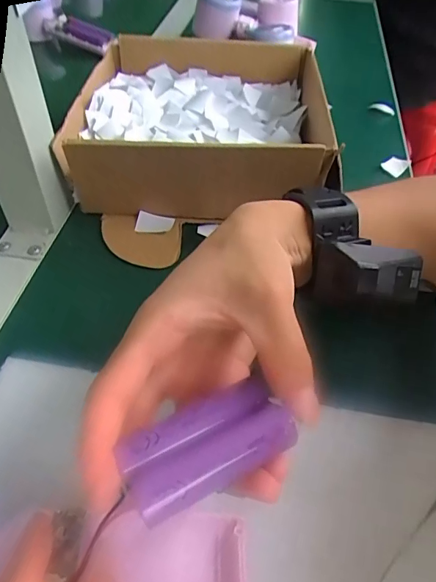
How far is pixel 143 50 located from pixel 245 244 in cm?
37.5

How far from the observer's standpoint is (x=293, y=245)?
252 millimetres

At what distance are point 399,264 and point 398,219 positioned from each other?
7.1cm

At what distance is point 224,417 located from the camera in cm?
18.5

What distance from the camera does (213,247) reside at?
0.212 m

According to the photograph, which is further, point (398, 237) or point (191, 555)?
point (398, 237)

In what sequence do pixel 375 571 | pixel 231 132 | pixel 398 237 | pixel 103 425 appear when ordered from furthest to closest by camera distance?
pixel 231 132 > pixel 398 237 > pixel 375 571 > pixel 103 425

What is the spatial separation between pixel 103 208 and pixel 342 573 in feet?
0.987

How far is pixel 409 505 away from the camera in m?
0.233

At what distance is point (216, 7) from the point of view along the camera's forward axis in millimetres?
547

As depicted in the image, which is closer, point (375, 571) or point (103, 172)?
point (375, 571)

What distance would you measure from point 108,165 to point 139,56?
0.727 feet

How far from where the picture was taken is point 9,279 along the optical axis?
13.20 inches

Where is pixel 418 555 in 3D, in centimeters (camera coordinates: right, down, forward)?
(9.5, 12.5, 21.6)

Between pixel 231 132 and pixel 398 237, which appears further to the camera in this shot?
pixel 231 132

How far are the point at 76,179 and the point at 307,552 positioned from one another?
0.973 feet

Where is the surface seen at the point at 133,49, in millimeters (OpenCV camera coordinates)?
(-90, -259, 490)

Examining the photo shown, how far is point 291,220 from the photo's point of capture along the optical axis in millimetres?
253

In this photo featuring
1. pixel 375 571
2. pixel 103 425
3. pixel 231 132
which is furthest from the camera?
pixel 231 132

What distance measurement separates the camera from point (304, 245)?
10.04 inches

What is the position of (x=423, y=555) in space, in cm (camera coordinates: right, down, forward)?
(9.7, 12.5, 21.6)

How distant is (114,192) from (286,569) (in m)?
0.282

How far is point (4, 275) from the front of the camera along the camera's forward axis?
1.108 feet
